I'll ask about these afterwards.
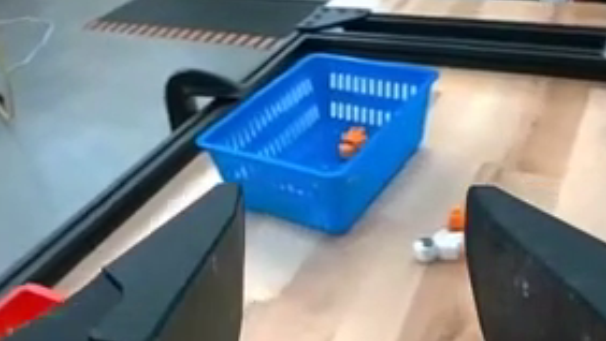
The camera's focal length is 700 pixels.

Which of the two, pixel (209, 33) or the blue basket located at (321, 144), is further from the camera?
pixel (209, 33)

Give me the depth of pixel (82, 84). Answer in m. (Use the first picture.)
2.779 metres

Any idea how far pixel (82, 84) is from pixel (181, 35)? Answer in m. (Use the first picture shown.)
0.532 metres

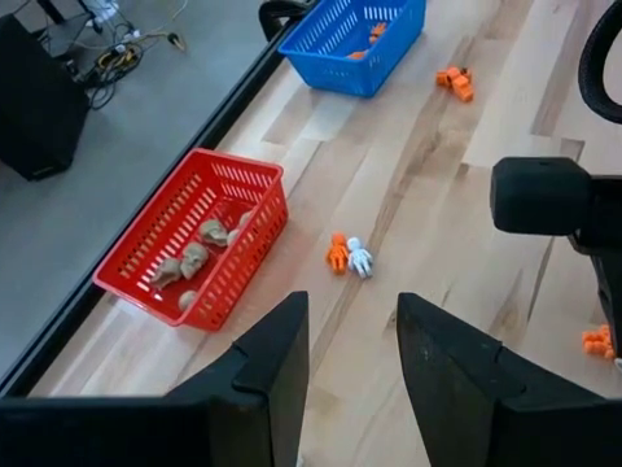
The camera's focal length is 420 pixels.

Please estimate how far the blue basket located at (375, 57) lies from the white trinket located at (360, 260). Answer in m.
0.218 metres

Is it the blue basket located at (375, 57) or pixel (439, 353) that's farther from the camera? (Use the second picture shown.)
the blue basket located at (375, 57)

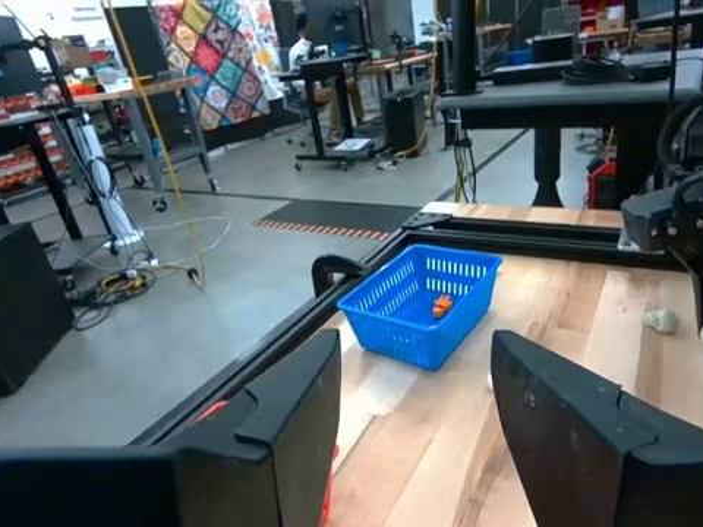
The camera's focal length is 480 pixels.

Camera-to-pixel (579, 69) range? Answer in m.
0.910 metres

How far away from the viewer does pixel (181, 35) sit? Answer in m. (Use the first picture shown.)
3.090 metres

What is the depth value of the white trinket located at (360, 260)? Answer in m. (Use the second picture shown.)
0.331 metres

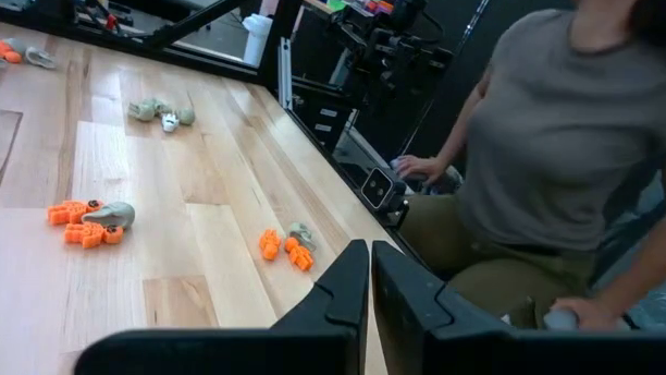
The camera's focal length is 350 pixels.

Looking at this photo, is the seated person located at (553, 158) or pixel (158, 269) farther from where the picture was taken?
the seated person located at (553, 158)

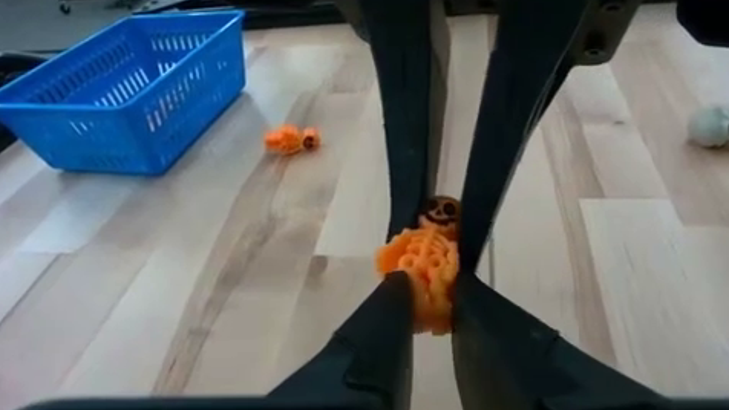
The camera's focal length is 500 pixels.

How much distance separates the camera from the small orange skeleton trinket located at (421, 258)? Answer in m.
0.107 metres

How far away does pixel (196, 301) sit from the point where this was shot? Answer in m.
0.233 metres

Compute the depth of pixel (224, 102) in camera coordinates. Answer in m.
0.379 metres

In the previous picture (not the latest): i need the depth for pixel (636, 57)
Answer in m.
0.446 metres

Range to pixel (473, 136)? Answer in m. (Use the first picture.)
0.536 metres

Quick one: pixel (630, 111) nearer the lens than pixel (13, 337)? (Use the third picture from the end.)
yes

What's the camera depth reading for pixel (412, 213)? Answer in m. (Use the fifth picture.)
0.117 metres

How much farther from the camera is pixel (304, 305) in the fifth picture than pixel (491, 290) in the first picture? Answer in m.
0.124 metres

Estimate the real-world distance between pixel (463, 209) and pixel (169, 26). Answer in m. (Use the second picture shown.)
3.005 metres

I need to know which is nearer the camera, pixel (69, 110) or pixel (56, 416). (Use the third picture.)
pixel (56, 416)

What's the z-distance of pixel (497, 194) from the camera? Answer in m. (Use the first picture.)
0.103 metres

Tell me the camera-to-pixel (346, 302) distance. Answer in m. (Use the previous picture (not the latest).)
0.067 metres

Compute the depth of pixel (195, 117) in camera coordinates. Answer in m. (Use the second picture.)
2.098 metres

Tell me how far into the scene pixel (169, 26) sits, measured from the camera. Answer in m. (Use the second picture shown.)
2.799 metres

